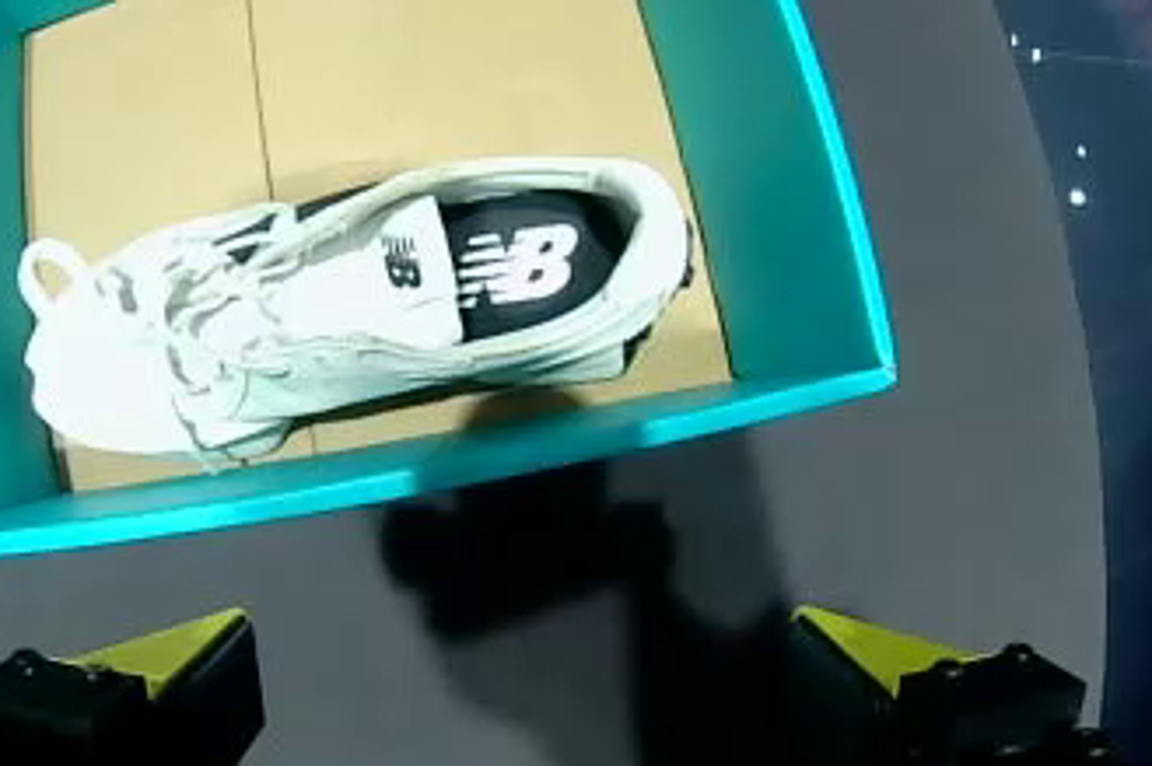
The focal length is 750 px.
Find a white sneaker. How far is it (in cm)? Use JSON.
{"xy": [495, 271], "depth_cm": 30.6}
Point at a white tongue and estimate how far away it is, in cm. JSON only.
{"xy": [386, 288], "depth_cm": 25.3}
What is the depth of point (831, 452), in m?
0.375
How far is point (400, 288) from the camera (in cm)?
25.2
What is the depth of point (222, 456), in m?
0.326
